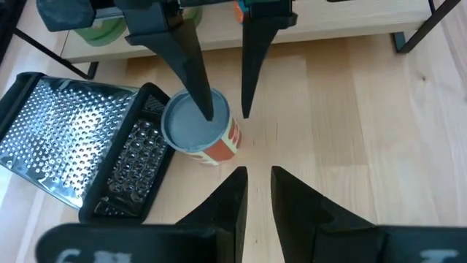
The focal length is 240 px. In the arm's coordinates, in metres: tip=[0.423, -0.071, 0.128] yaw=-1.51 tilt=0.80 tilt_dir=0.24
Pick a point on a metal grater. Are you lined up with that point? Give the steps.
Metal grater: at (55, 143)
Going straight down, the gripper lands at: (271, 210)
Error right in the image ≈ -0.196 m
Error up in the image ≈ 0.056 m
Image right, in the arm's axes = (cos(yaw), sin(yaw)) = (cos(-1.51), sin(-1.51)) = (0.061, -0.998)
Image up, in the arm's axes = (-sin(yaw), cos(yaw)) = (0.998, 0.061)
Move = error right * image right + error up * image up = -0.196 * (0.061, -0.998) + 0.056 * (0.998, 0.061) = (0.044, 0.199) m
Target = tip + move = (0.423, -0.071) + (0.044, 0.199) = (0.467, 0.128) m
Distance to move = sqrt(0.044^2 + 0.199^2) = 0.204 m
Lined up (within 0.02 m)? 0.204 >= 0.02, so no
